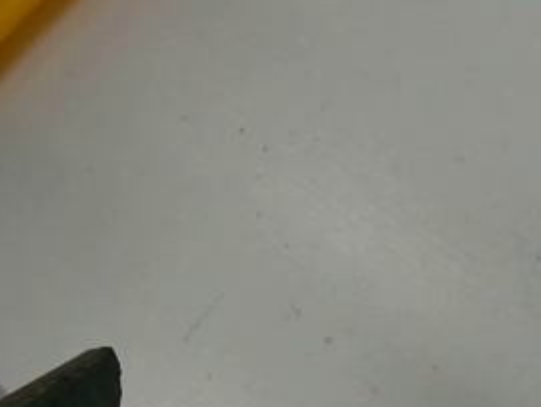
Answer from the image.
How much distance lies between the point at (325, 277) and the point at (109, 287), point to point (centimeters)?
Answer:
11 centimeters.
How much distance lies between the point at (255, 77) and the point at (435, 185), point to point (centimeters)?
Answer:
12 centimeters.
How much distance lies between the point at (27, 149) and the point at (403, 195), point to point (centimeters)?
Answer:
22 centimeters.
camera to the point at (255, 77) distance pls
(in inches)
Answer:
17 inches.
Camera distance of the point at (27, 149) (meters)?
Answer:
0.45 meters.
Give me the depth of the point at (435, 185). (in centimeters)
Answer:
36 centimeters.
